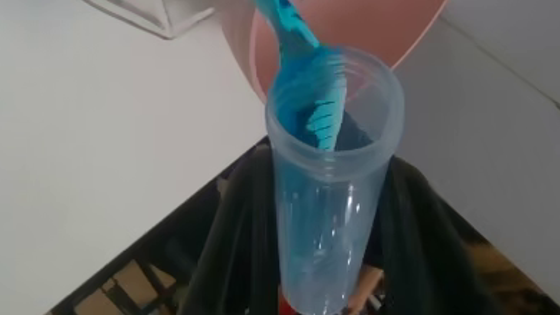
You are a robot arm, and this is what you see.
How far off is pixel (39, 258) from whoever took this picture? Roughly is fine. 32cm
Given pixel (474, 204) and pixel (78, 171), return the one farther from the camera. Pixel (474, 204)
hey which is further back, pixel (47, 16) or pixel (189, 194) Pixel (189, 194)
